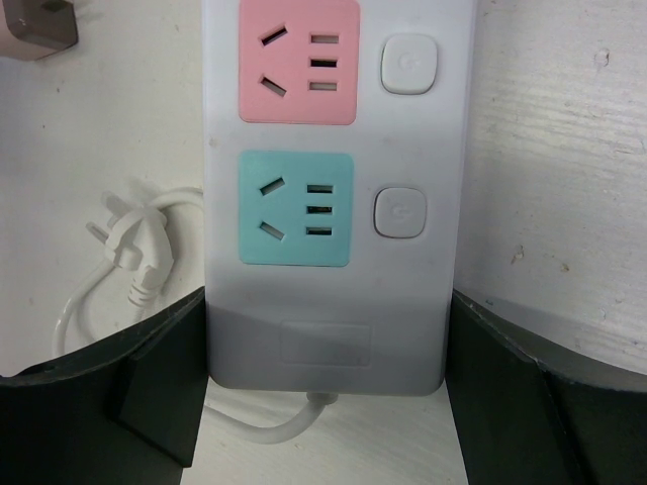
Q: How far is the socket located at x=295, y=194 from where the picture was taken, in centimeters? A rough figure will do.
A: 12 cm.
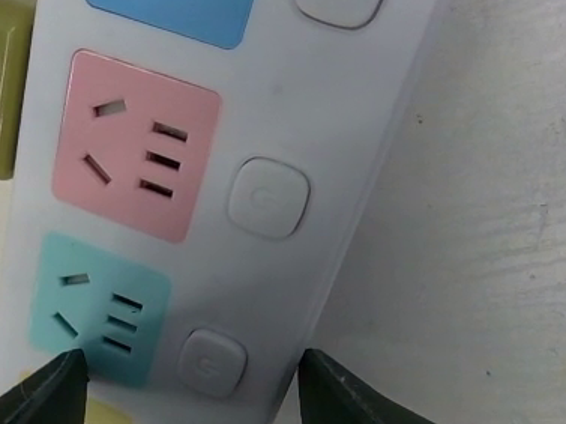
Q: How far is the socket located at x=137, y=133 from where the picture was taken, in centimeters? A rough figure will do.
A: 13 cm.
